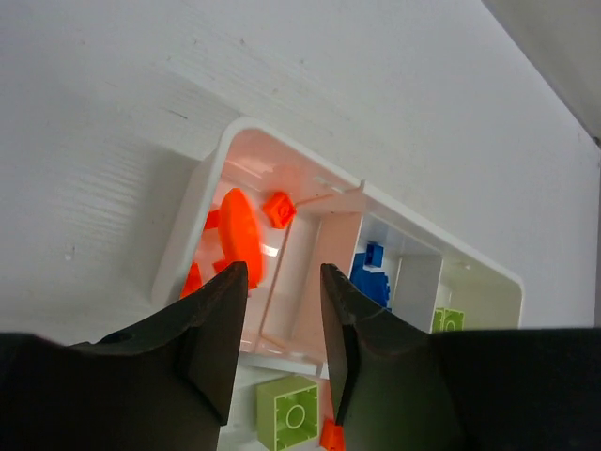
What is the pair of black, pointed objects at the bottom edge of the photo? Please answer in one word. Gripper
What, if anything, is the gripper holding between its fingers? Nothing
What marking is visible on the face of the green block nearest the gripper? A circle
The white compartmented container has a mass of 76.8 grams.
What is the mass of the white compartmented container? The white compartmented container has a mass of 76.8 grams.
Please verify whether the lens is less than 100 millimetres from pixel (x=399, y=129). No.
